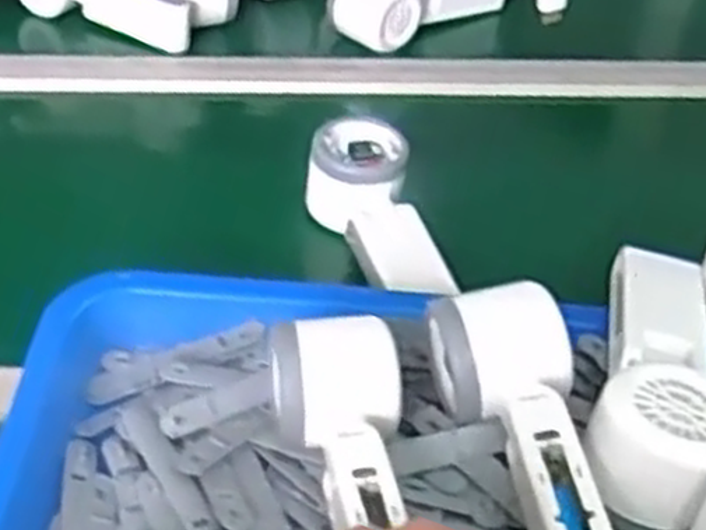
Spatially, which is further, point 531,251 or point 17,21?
point 531,251

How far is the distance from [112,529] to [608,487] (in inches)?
8.40

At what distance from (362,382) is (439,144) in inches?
35.84

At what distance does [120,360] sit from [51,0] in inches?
18.25

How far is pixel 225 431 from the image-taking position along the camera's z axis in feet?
1.662

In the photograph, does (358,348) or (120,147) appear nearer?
(358,348)

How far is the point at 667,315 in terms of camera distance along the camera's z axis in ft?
1.745

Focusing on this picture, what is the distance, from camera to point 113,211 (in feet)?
3.578

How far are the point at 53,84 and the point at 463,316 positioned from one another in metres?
0.486

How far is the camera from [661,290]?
54.6 centimetres

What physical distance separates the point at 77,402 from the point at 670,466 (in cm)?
27.2

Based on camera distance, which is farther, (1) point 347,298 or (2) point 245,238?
(2) point 245,238

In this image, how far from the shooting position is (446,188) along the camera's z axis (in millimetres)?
1385

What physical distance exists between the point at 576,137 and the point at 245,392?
92.7 centimetres

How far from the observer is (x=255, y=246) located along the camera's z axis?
113.5 centimetres

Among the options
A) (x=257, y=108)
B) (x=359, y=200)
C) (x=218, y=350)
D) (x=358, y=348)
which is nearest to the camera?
(x=358, y=348)

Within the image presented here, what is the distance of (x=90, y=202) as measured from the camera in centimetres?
107.5

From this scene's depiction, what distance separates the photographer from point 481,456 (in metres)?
0.490

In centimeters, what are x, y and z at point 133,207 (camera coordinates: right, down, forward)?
(-22.7, -6.0, 109.7)

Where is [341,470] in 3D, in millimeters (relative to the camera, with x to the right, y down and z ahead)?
(-5, 84, 443)

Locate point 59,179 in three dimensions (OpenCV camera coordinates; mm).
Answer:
(-293, -86, 1049)

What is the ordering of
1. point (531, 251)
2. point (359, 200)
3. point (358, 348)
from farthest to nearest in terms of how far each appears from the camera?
1. point (531, 251)
2. point (359, 200)
3. point (358, 348)

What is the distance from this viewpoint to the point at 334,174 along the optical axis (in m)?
0.663
